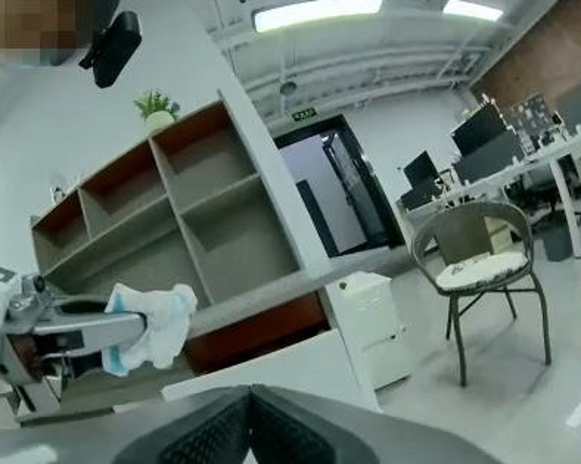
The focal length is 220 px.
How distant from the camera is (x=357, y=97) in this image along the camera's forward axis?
3.553 m

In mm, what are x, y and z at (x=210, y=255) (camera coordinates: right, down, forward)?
(-259, 72, 680)

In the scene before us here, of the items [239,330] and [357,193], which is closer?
[239,330]

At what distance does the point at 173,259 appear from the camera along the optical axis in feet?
2.197

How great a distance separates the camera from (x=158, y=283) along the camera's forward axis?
652mm

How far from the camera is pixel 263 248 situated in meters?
0.694

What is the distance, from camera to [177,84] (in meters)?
0.781

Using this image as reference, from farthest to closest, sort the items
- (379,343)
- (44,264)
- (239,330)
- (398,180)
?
(398,180) > (379,343) > (44,264) > (239,330)

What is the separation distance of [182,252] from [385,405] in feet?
3.449

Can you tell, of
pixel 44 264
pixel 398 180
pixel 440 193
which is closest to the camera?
pixel 44 264

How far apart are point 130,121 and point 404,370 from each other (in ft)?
5.467

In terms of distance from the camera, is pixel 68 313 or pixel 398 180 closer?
pixel 68 313

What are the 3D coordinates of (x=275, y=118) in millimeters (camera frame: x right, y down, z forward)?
(-192, -1731, 3284)

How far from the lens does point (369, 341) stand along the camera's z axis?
93.1 centimetres

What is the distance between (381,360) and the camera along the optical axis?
3.017 ft

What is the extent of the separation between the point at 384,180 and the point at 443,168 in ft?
4.038

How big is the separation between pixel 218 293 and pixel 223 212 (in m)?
0.258

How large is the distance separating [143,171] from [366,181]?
3.634 meters

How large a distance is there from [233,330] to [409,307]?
202.2 cm

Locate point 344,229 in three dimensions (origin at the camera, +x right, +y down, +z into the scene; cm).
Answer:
(100.2, -6.6, 418.3)

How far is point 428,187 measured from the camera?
2719 millimetres

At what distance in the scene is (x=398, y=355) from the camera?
92.6 centimetres

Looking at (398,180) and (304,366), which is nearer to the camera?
(304,366)
